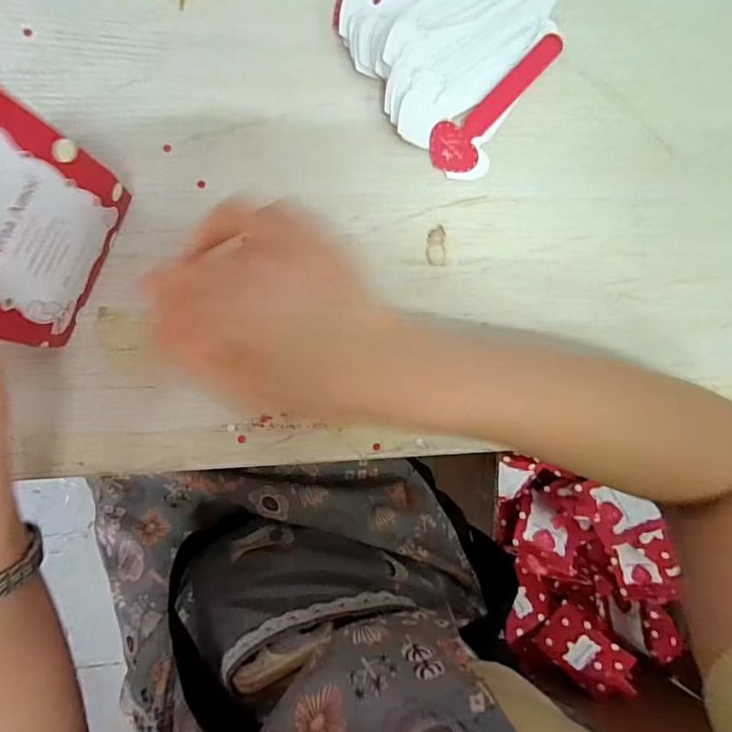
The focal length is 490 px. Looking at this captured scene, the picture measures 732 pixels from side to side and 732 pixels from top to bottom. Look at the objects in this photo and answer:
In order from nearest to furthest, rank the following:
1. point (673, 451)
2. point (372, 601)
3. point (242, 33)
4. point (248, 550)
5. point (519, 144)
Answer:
point (673, 451) → point (242, 33) → point (519, 144) → point (372, 601) → point (248, 550)

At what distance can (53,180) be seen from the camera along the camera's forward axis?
0.21 m

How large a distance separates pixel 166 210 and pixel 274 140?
0.08 m

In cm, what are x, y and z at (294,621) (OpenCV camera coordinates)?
(-5.0, 17.5, 34.5)

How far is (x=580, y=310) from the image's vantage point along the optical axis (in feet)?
1.10

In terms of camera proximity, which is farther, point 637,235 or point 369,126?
point 637,235

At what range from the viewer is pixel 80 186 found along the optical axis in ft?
0.74

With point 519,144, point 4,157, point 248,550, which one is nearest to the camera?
point 4,157

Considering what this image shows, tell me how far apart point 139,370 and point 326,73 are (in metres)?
0.22

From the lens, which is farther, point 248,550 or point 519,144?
point 248,550

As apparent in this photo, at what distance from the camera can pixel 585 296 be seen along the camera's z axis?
1.107 feet

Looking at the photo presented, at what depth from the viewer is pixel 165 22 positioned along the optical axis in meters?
0.29

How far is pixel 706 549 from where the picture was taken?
0.26 metres

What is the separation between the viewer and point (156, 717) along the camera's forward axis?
1.290 ft

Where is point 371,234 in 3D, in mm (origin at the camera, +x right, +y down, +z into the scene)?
(3, -83, 308)

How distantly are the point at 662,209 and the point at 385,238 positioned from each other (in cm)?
19.7

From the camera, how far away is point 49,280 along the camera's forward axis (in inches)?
9.18

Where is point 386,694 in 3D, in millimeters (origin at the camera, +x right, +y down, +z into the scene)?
(10, 163, 253)

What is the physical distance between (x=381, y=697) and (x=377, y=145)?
0.31m

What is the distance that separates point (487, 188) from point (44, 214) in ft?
0.84

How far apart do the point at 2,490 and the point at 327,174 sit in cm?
24.2

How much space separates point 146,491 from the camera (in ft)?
1.45

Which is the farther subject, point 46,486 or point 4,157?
point 46,486
